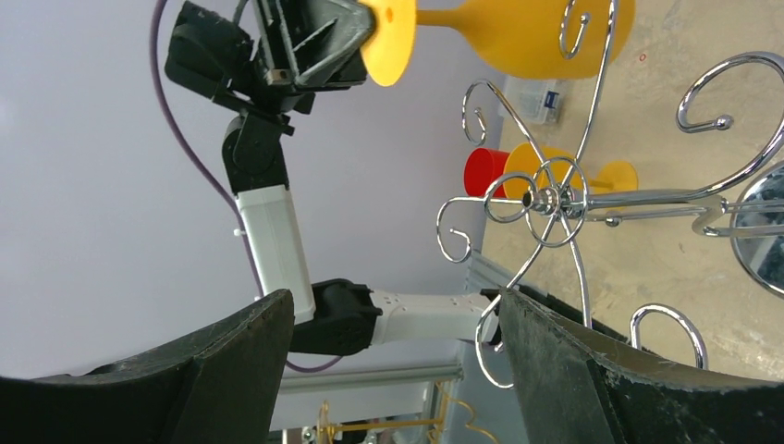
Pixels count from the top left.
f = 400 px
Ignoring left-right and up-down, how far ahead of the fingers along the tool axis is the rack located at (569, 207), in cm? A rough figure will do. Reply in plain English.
For the fingertips to be even with the rack located at (569, 207), the arm must advance 9cm.
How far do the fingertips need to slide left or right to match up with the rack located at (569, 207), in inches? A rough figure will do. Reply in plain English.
Compared with the fingertips, the rack located at (569, 207) sits off to the side by 4in right.
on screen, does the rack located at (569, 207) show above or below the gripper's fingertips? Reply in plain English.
The rack located at (569, 207) appears above the gripper's fingertips in the photo.
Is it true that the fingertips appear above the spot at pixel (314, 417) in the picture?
Yes.
